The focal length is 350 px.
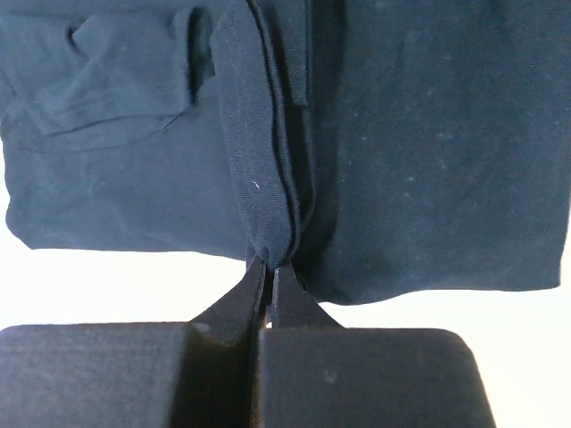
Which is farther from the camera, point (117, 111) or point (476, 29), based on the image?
point (117, 111)

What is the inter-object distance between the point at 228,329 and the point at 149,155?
0.17 meters

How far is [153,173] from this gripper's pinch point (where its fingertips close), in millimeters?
113

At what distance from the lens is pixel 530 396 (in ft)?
0.67

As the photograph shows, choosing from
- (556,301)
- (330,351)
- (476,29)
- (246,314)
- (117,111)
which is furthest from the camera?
(117,111)

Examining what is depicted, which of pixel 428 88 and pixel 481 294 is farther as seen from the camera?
pixel 481 294

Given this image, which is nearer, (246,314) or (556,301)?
(246,314)

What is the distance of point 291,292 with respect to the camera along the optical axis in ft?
0.32

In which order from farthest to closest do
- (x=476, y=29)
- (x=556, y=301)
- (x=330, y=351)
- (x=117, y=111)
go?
(x=117, y=111)
(x=556, y=301)
(x=476, y=29)
(x=330, y=351)

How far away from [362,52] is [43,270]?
379 mm

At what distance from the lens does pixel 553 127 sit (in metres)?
0.16

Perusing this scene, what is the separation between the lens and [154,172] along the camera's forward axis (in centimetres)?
21.8

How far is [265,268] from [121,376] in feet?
0.31

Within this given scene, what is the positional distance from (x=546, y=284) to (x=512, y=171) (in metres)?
0.06

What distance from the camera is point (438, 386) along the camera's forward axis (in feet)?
0.10

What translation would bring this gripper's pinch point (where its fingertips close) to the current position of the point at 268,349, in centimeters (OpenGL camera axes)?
(0.4, 0.4, 11.6)

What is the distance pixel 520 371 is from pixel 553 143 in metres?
0.13

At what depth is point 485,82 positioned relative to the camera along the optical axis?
16.7cm

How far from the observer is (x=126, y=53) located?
202 millimetres

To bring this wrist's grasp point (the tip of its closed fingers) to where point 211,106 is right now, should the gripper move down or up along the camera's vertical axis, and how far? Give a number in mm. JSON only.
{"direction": "up", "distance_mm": 80}

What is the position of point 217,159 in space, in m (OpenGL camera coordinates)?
(-0.041, 0.035, -0.201)

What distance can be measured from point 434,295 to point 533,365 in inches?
2.62

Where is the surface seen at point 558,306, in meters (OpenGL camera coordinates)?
(0.144, -0.047, -0.184)

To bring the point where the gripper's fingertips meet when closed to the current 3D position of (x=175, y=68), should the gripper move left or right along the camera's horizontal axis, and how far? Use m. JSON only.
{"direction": "left", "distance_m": 0.058}

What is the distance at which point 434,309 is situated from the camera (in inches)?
8.32

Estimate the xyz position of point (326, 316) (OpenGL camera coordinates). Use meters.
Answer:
(0.009, -0.023, -0.082)

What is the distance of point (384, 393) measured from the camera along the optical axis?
30 millimetres
